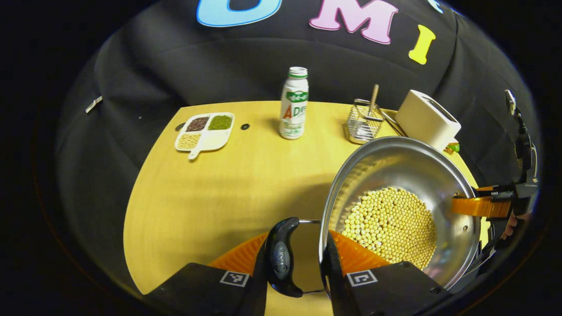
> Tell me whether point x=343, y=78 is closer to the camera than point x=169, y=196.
No.
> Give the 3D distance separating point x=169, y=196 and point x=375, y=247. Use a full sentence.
The vector from point x=169, y=196 to point x=375, y=247 has a length of 14.8 in.
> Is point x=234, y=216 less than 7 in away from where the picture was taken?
No.
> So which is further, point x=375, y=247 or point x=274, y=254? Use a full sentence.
From the camera's viewpoint, the farther of point x=375, y=247 and point x=274, y=254 is point x=375, y=247.
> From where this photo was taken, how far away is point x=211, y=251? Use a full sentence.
Point x=211, y=251 lies at roughly 8.5 in from the camera.
